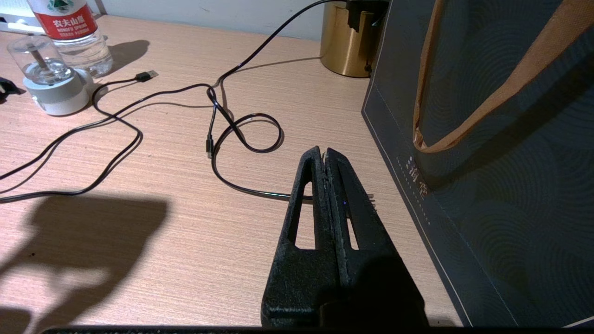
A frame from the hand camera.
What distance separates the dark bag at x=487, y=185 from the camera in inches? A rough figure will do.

9 inches

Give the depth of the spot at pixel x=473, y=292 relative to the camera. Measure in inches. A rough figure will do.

10 inches

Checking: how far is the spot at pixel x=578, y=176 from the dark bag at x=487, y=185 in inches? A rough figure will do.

3 inches

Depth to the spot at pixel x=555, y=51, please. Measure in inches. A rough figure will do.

5 inches

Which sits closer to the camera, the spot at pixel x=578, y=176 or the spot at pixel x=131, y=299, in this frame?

The spot at pixel x=578, y=176

